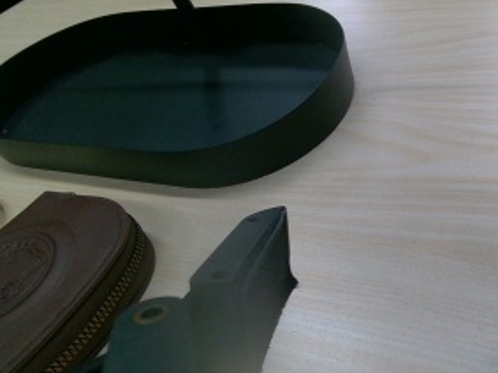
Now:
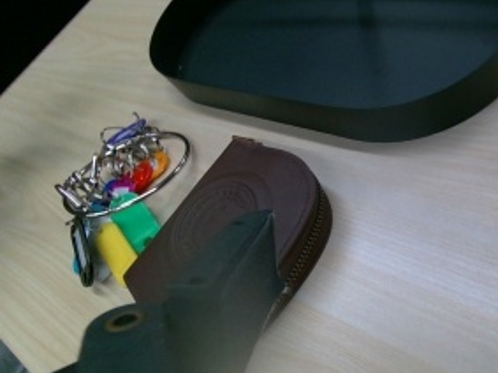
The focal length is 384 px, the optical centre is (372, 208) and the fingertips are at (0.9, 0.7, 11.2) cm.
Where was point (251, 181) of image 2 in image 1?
[55, 230]
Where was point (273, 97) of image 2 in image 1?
[99, 147]
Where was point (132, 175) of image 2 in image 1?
out of view
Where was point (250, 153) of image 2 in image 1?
[61, 204]
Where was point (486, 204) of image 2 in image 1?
[308, 233]
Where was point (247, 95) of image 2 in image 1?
[73, 149]
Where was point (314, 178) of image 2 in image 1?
[131, 222]
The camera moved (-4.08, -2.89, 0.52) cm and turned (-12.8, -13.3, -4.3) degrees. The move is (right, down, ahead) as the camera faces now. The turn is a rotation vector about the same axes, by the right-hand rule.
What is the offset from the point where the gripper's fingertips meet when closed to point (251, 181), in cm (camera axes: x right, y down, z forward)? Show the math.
Same point in image 1: (55, 230)
Lens distortion: small
Corrected for the turn = (55, 230) rotated by (12.8, 13.3, 4.3) degrees = (181, 128)
Disparity in x = 181 - 251 = -70 px
Pixels from centre = 181 - 372 = -191 px
Depth = (focal length * move right - pixels from centre * move ahead) / disparity = (384 * (-4.08) - (-191) * 0.52) / (-70) = (-1566.72 - (-99.32)) / (-70) = -1467.4 / (-70) = 21.0 cm
Right of the camera = (x - centre x) * depth / focal length = (251 - 372) * 21.0 / 384 = -6.6 cm
Down from the camera = (y - centre y) * depth / focal length = (181 - 208) * 21.0 / 384 = -1.5 cm
From the fingertips = (right, down, depth) - fingertips = (-6.6, -1.5, 21.0) - (0.9, 0.7, 11.2) = (-7.5, -2.2, 9.8) cm
If I closed now, would that point be between the fingertips? no
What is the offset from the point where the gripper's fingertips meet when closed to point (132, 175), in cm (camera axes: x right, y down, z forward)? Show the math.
Same point in image 1: out of view, so can't triangulate
Depth: about 27.1 cm
Right of the camera: about -17.1 cm
Down from the camera: about -2.4 cm
From the fingertips = (right, down, depth) - fingertips = (-17.1, -2.4, 27.1) - (0.9, 0.7, 11.2) = (-18.0, -3.1, 15.9) cm
If I closed now, would that point be between the fingertips? no
